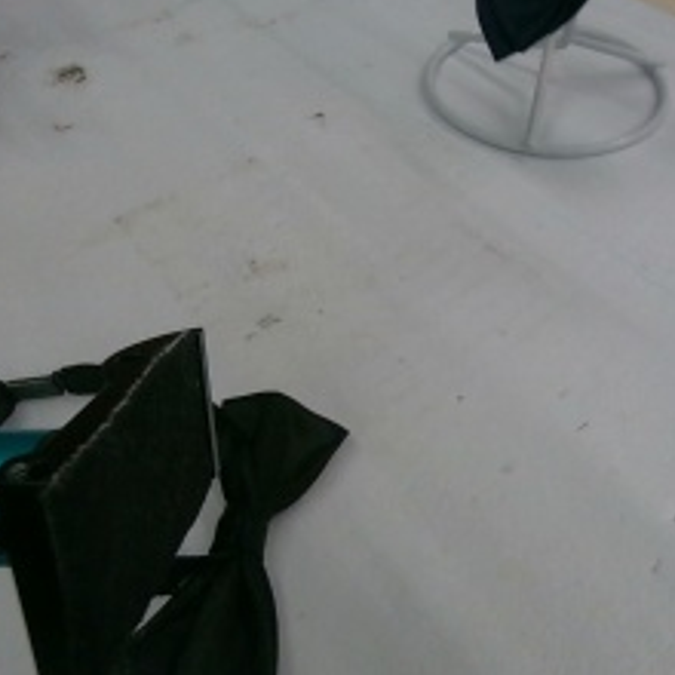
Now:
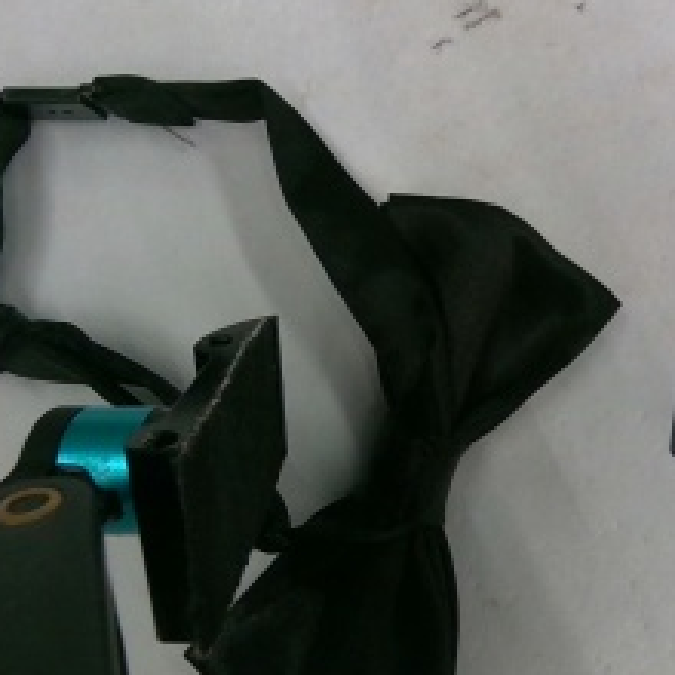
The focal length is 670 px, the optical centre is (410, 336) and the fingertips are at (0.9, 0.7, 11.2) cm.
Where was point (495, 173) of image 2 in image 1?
[282, 387]
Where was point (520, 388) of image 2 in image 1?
[299, 481]
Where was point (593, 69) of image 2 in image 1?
[329, 336]
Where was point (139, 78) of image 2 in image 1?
[86, 366]
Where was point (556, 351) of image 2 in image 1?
[315, 458]
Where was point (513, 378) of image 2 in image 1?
[294, 476]
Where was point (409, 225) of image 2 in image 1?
[232, 409]
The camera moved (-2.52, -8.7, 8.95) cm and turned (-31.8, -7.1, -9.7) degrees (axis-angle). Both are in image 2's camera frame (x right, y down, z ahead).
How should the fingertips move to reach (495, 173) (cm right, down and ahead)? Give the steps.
In image 1: (282, 387)
Lens distortion: small
Corrected for the turn = (282, 387) rotated by (31.8, 7.1, 9.7) degrees = (384, -27)
Parallax in y = -27 − 173 = -200 px
Pixels from centre = -27 − 336 = -363 px
Depth = (focal length × move down − pixels from centre × move ahead) ÷ parallax = (670 × (-8.7) − (-363) × 8.95) ÷ (-200) = (-5829 − (-3248.85)) ÷ (-200) = -2580.15 ÷ (-200) = 12.9 cm
Right of the camera = (x − centre x) × depth ÷ focal length = (495 − 410) × 12.9 ÷ 670 = 1.6 cm
Down from the camera = (y − centre y) × depth ÷ focal length = (173 − 336) × 12.9 ÷ 670 = -3.1 cm
Offset = (right, down, depth) − fingertips = (1.6, -3.1, 12.9) − (0.9, 0.7, 11.2) = (0.7, -3.8, 1.7) cm
Between the fingers? no
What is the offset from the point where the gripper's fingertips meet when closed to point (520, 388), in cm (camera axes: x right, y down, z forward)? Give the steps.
In image 1: (299, 481)
Lens distortion: small
Corrected for the turn = (299, 481) rotated by (31.8, 7.1, 9.7) degrees = (391, 85)
Parallax in y = 85 − 388 = -303 px
Pixels from centre = 85 − 336 = -251 px
Depth = (focal length × move down − pixels from centre × move ahead) ÷ parallax = (670 × (-8.7) − (-251) × 8.95) ÷ (-303) = (-5829 − (-2246.45)) ÷ (-303) = -3582.55 ÷ (-303) = 11.8 cm
Right of the camera = (x − centre x) × depth ÷ focal length = (520 − 410) × 11.8 ÷ 670 = 1.9 cm
Down from the camera = (y − centre y) × depth ÷ focal length = (388 − 336) × 11.8 ÷ 670 = 0.9 cm
Offset = (right, down, depth) − fingertips = (1.9, 0.9, 11.8) − (0.9, 0.7, 11.2) = (1.0, 0.2, 0.6) cm
Between the fingers? yes
